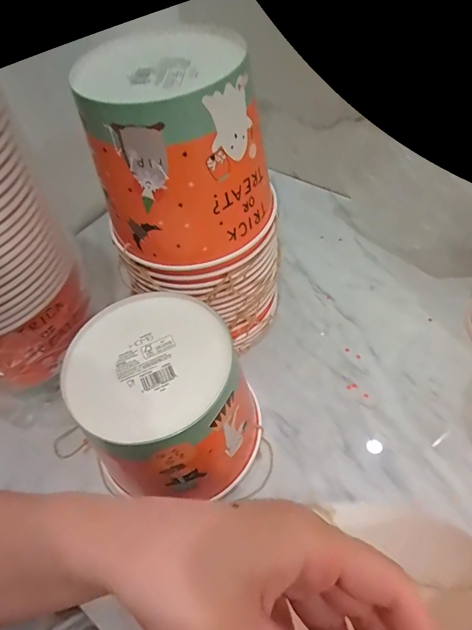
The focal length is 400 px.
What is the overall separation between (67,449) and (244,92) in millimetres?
374

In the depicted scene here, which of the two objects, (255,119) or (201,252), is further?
(201,252)

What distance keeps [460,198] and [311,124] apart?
0.233m

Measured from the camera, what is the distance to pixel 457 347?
1.476 feet

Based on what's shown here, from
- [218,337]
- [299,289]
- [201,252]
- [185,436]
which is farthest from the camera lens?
[299,289]

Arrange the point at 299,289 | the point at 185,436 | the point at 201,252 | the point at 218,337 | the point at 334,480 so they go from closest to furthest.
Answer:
1. the point at 185,436
2. the point at 218,337
3. the point at 201,252
4. the point at 334,480
5. the point at 299,289

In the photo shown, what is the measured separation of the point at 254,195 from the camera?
0.332 m

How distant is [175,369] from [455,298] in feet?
1.202

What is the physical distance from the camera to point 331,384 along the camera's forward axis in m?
0.434

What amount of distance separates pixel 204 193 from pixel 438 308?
1.098ft

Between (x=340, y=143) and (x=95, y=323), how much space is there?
0.421 meters

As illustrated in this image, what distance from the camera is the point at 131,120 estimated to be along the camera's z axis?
0.259m

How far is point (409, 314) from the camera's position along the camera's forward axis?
481 millimetres

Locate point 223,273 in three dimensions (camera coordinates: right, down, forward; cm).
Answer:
(-1.2, -3.8, 36.1)

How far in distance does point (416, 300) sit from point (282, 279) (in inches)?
6.57

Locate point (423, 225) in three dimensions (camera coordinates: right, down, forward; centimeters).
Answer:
(22.7, -10.9, 48.0)

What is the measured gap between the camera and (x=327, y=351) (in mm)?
460

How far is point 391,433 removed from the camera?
0.400 m

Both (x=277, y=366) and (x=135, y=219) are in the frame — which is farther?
(x=277, y=366)

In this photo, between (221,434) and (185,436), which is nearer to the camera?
(185,436)

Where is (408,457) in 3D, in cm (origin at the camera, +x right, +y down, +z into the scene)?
(16.7, 13.8, 38.4)

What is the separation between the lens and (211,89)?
0.253m

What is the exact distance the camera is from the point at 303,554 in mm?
160
